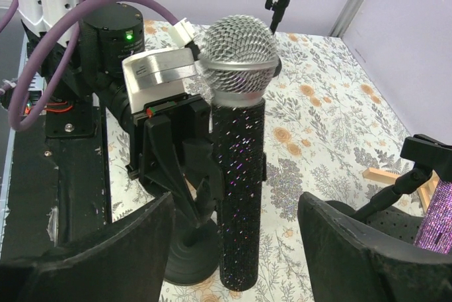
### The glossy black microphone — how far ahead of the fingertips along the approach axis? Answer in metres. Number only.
0.076

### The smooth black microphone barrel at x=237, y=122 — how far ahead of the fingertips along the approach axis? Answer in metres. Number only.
0.059

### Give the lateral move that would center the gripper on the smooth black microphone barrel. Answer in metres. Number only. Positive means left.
-0.001

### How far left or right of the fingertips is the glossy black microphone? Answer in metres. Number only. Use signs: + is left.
-0.002

